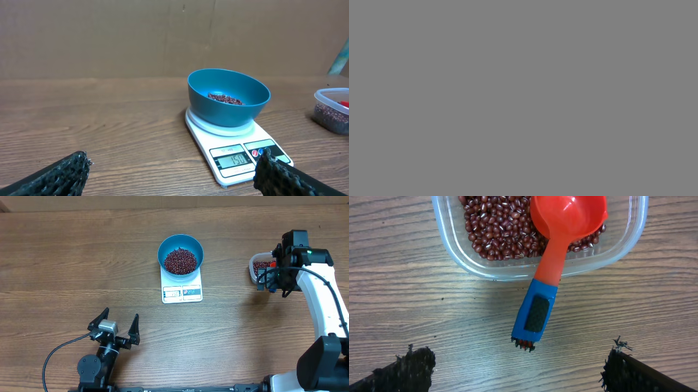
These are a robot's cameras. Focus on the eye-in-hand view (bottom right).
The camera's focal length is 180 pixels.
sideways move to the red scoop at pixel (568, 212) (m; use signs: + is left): -0.036
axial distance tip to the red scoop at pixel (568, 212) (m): 0.085
